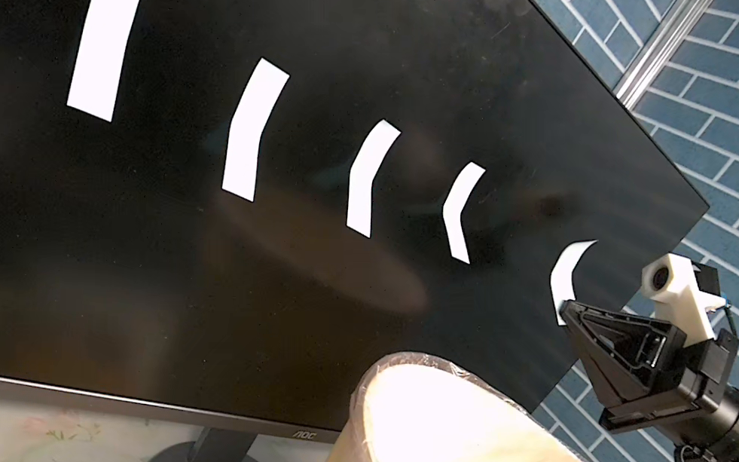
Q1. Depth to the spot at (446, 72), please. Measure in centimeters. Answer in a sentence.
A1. Its depth is about 34.4 centimeters.

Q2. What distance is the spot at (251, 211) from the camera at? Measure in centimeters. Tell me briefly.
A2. Roughly 32.6 centimeters.

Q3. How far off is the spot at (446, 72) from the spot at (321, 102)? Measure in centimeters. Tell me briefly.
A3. Approximately 8.6 centimeters.

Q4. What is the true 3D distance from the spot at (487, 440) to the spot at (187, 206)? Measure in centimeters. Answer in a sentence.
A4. I'd say 30.0 centimeters.

